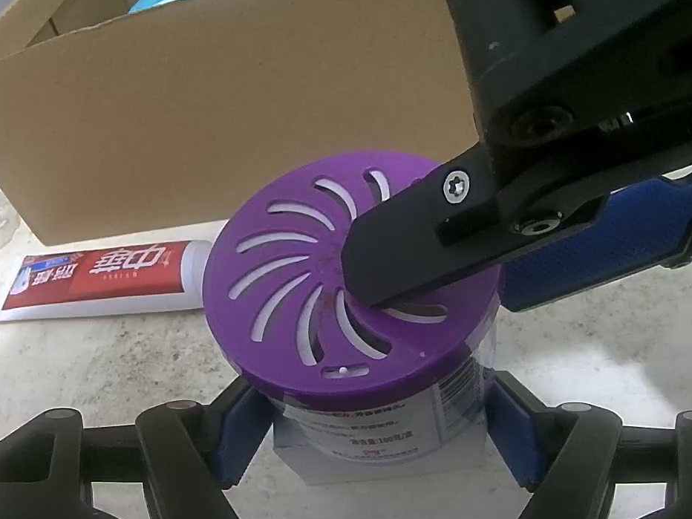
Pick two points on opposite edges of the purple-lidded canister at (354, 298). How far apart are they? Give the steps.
Actual size ~ 7.3 cm
Opposite edges: (280, 177), (443, 444)
Size in pixels = sqrt((443 - 280)**2 + (444 - 177)**2) = 313 px
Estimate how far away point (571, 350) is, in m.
0.185
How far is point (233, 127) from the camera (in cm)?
21.0
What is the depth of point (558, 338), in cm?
18.9
